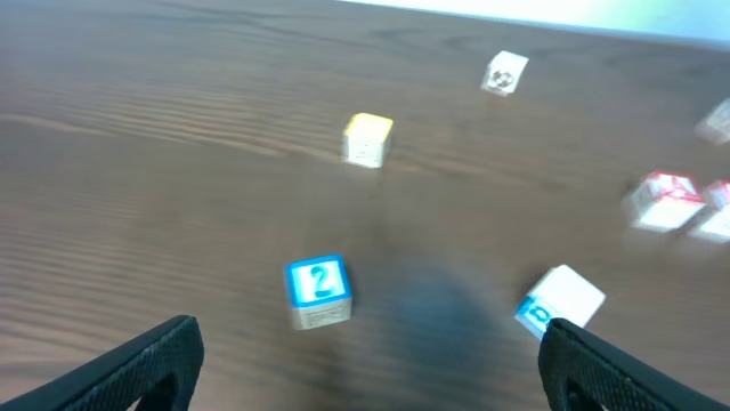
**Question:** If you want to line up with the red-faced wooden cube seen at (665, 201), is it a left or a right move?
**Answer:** right

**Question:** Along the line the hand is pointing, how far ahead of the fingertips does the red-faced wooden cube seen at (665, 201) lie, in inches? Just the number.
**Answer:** 7.0

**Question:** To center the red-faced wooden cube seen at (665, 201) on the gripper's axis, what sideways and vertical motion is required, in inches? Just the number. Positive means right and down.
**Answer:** 8.8, 1.8

